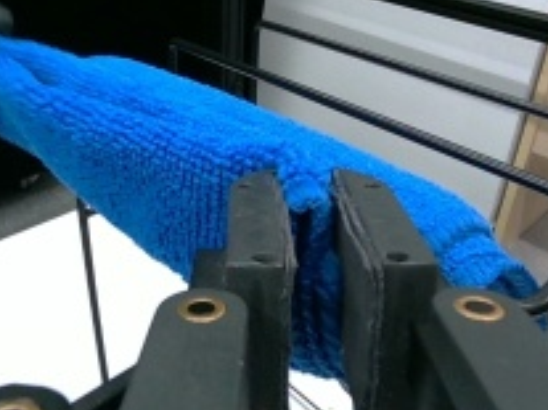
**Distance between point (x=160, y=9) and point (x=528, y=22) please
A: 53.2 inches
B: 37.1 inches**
B

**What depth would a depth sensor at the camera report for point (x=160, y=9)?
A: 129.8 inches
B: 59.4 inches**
B

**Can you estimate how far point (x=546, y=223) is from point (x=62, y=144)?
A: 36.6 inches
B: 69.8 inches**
B

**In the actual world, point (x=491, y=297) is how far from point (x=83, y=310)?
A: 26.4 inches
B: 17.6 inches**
B

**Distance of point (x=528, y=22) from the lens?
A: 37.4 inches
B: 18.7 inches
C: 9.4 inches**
A

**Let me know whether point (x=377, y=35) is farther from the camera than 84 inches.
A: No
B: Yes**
A

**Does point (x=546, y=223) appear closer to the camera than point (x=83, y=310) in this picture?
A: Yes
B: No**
B

